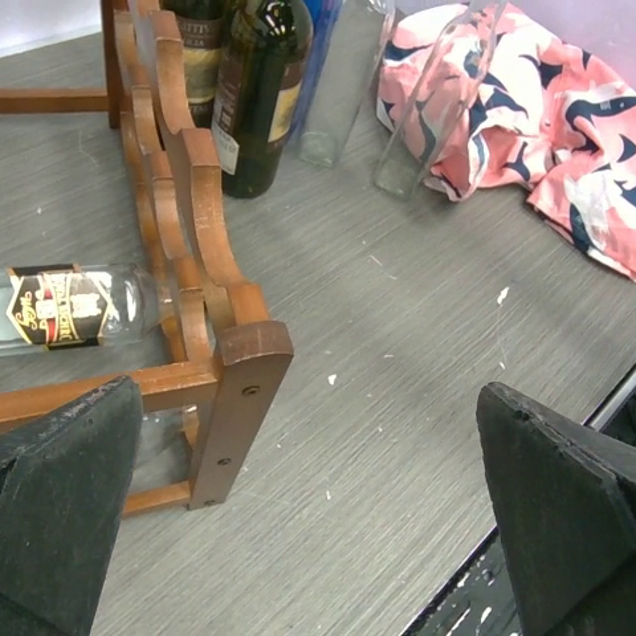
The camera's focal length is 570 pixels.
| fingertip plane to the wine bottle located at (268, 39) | 15.4 inches |
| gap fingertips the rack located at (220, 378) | 3.7 inches |
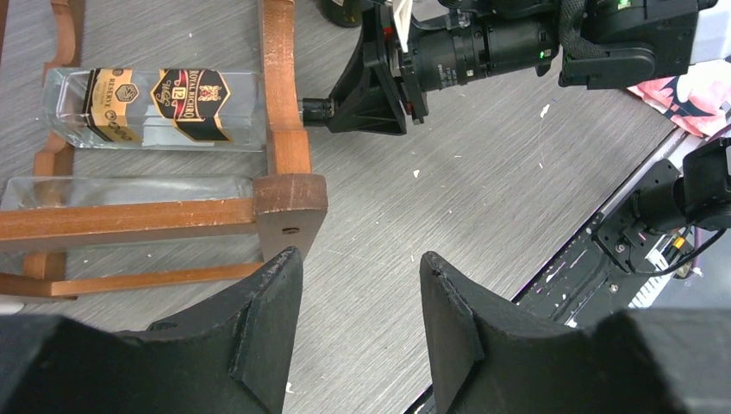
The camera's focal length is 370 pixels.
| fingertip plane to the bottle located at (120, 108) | 7.5 inches |
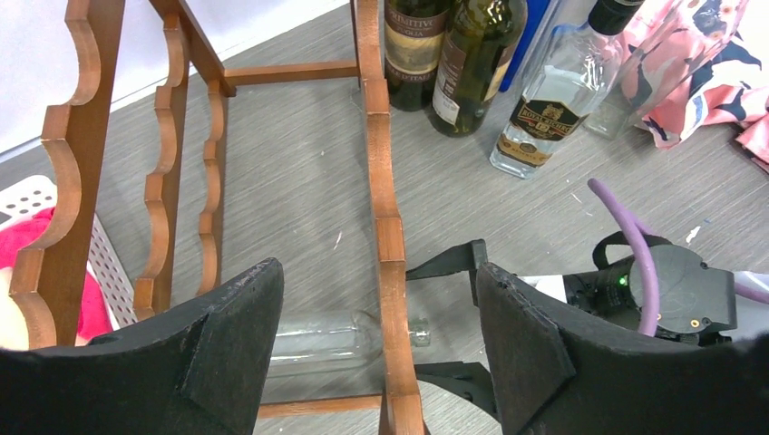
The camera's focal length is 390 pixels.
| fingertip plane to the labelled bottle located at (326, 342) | 4.0 inches |
